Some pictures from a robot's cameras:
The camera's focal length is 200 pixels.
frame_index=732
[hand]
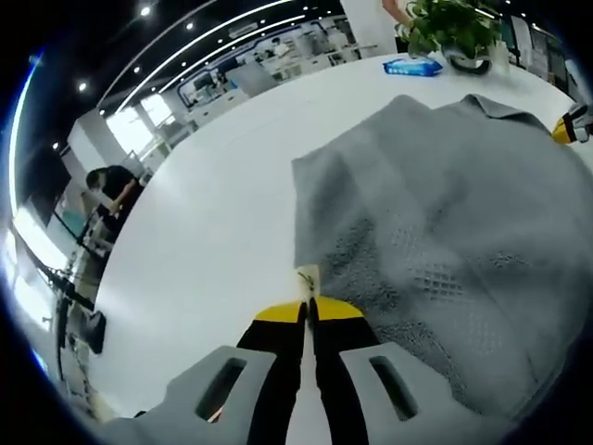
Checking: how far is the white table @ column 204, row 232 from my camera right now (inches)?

Measured from the camera, the white table @ column 204, row 232 is 8.7 inches away.

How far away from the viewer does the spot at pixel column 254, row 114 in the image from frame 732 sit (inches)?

The z-distance from the camera to the spot at pixel column 254, row 114 in the image from frame 732 is 21.0 inches.

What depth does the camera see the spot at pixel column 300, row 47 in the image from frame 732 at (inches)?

The depth of the spot at pixel column 300, row 47 in the image from frame 732 is 100.2 inches.

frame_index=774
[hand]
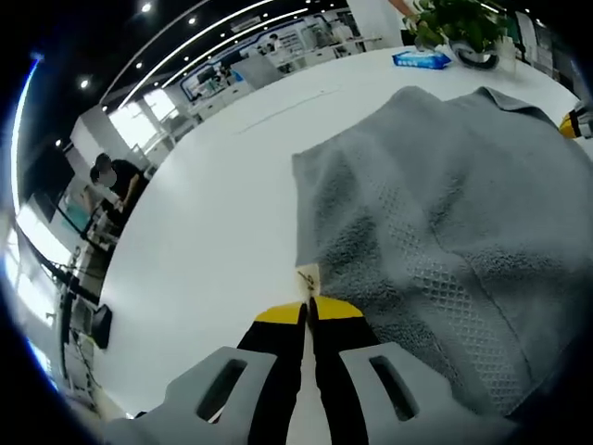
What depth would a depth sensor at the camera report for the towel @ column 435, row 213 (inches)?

From the lens, the towel @ column 435, row 213 is about 4.5 inches away.

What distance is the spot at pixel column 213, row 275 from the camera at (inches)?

Relative to the camera, the spot at pixel column 213, row 275 sits at a depth of 6.6 inches.

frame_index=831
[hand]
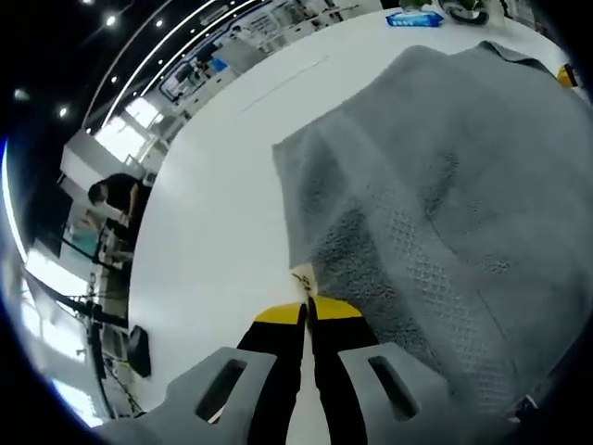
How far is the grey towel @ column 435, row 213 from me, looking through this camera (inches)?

The grey towel @ column 435, row 213 has a depth from the camera of 4.0 inches.

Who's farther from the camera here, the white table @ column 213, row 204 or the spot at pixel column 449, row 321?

Of the white table @ column 213, row 204 and the spot at pixel column 449, row 321, the one with the larger depth is the white table @ column 213, row 204.

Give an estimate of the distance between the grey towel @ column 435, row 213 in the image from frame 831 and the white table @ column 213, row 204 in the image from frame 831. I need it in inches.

The straight-line distance between the grey towel @ column 435, row 213 in the image from frame 831 and the white table @ column 213, row 204 in the image from frame 831 is 9.8 inches.

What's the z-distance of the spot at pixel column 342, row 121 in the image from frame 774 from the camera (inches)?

In camera coordinates, the spot at pixel column 342, row 121 in the image from frame 774 has a depth of 10.3 inches.

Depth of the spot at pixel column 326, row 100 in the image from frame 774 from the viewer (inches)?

The distance from the camera to the spot at pixel column 326, row 100 in the image from frame 774 comes out to 13.7 inches.

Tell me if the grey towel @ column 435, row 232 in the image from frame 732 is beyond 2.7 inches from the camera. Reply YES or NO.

YES

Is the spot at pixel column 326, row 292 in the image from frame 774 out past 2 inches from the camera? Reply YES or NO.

YES

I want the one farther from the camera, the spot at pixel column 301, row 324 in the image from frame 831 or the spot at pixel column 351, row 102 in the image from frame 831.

Of the spot at pixel column 301, row 324 in the image from frame 831 and the spot at pixel column 351, row 102 in the image from frame 831, the more distant from the viewpoint is the spot at pixel column 351, row 102 in the image from frame 831.

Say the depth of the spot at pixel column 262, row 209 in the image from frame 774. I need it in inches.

The spot at pixel column 262, row 209 in the image from frame 774 lies at roughly 7.9 inches from the camera.

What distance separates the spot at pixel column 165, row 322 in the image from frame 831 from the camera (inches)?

The spot at pixel column 165, row 322 in the image from frame 831 lies at roughly 7.7 inches from the camera.

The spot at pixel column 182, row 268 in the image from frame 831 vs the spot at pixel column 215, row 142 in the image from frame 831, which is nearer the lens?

Depth-wise, of the spot at pixel column 182, row 268 in the image from frame 831 and the spot at pixel column 215, row 142 in the image from frame 831, the nearer is the spot at pixel column 182, row 268 in the image from frame 831.

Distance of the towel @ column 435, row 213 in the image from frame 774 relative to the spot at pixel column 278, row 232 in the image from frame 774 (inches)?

A string stretched from the spot at pixel column 278, row 232 in the image from frame 774 to the towel @ column 435, row 213 in the image from frame 774 would measure 5.1 inches.

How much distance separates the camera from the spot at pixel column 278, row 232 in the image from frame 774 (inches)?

Relative to the camera, the spot at pixel column 278, row 232 in the image from frame 774 sits at a depth of 6.8 inches.

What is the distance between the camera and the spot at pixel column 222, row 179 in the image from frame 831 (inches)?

The distance from the camera to the spot at pixel column 222, row 179 in the image from frame 831 comes out to 10.4 inches.

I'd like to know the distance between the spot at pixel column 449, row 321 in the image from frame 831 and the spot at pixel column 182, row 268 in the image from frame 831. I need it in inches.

distance from the spot at pixel column 449, row 321 in the image from frame 831 to the spot at pixel column 182, row 268 in the image from frame 831 is roughly 11.1 inches

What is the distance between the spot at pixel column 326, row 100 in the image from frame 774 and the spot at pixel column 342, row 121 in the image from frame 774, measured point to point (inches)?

The estimated distance from the spot at pixel column 342, row 121 in the image from frame 774 to the spot at pixel column 326, row 100 in the image from frame 774 is 5.1 inches.

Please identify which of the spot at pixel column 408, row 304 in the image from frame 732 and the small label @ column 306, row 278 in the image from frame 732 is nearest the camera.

Looking at the spot at pixel column 408, row 304 in the image from frame 732 and the small label @ column 306, row 278 in the image from frame 732, the camera sits closer to the spot at pixel column 408, row 304 in the image from frame 732.

